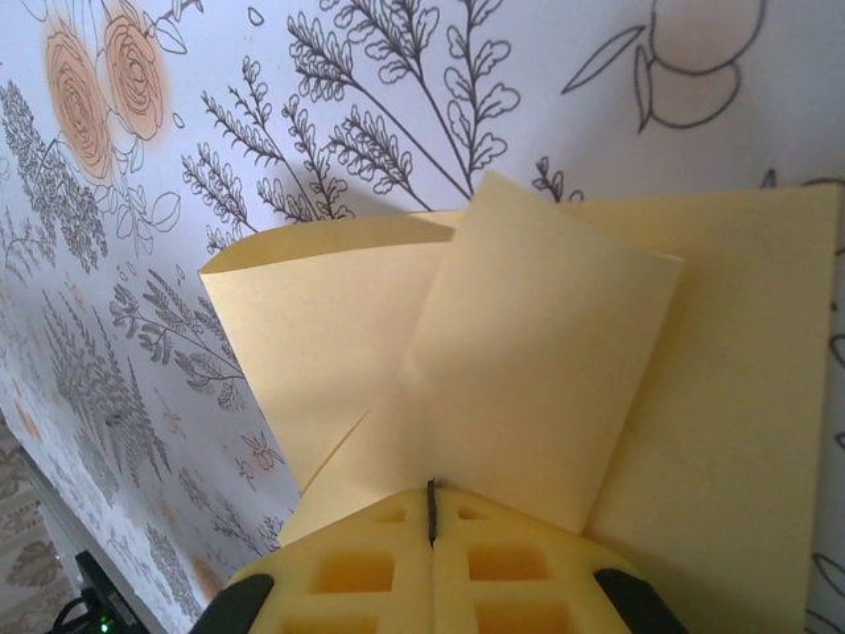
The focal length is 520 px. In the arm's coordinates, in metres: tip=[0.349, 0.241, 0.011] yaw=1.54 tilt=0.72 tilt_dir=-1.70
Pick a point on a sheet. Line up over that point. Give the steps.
Sheet: pixel (528, 330)
Going straight down, the gripper lands at: (438, 508)
Error right in the picture ≈ 0.019 m
Error up in the picture ≈ 0.042 m
Picture right, in the arm's axes = (cos(yaw), sin(yaw)) = (cos(1.54), sin(1.54)) = (0.031, 1.000)
Picture up, in the arm's axes = (-sin(yaw), cos(yaw)) = (-1.000, 0.031)
Move = error right × picture right + error up × picture up = 0.019 × (0.031, 1.000) + 0.042 × (-1.000, 0.031) = (-0.041, 0.020) m
Goal = tip + move = (0.349, 0.241) + (-0.041, 0.020) = (0.308, 0.261) m
Distance to move = √((-0.041)² + 0.020²) = 0.046 m
Already lined up (within 0.02 m)? 0.046 ≥ 0.02, so no
